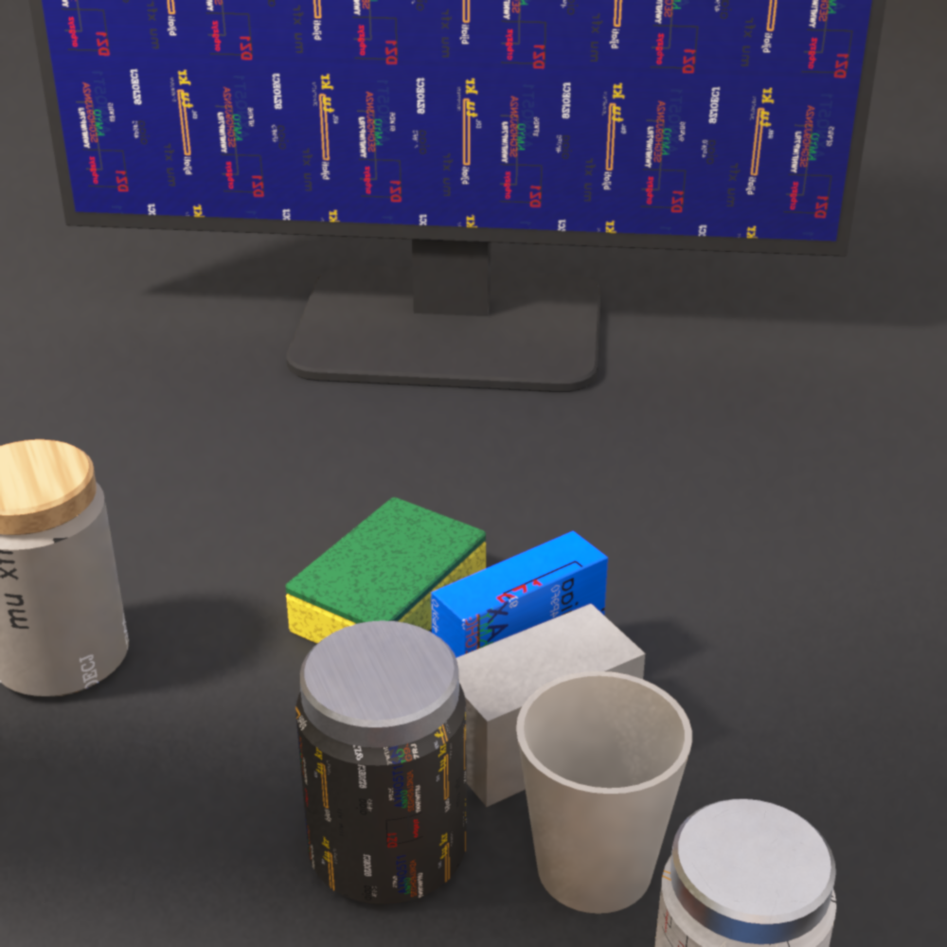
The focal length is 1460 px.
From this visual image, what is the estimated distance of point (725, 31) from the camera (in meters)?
0.94

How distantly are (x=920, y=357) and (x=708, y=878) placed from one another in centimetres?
62.0

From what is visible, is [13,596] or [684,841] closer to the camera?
[684,841]

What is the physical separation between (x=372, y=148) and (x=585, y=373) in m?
0.21

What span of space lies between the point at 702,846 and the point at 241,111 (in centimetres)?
64.9

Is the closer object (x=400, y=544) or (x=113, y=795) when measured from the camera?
(x=113, y=795)

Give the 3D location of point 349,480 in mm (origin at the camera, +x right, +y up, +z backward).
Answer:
(-77, -4, -918)

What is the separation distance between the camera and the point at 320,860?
63.7 centimetres

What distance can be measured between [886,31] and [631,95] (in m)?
0.86

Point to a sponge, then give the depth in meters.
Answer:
[384,571], 0.786 meters

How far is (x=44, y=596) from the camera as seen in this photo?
0.71 m

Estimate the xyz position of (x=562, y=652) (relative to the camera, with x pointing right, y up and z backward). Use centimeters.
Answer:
(4.2, -8.5, -69.7)

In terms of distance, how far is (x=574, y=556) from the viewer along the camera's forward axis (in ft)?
2.42

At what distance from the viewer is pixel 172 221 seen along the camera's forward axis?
41.41 inches

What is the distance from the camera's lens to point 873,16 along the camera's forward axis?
0.93 m

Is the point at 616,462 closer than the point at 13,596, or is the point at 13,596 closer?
the point at 13,596

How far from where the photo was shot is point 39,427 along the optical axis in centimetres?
97.0

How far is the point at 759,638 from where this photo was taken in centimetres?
79.0
